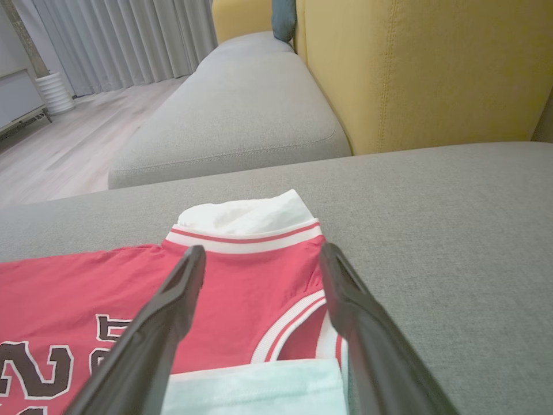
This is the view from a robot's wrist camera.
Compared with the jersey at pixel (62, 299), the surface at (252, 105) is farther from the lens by 0.506 metres.
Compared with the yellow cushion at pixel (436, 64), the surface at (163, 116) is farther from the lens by 0.348 metres.
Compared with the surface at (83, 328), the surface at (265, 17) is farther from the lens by 2.190 metres.
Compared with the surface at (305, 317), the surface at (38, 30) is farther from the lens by 2.846 metres.
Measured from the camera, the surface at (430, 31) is 0.439 metres away.
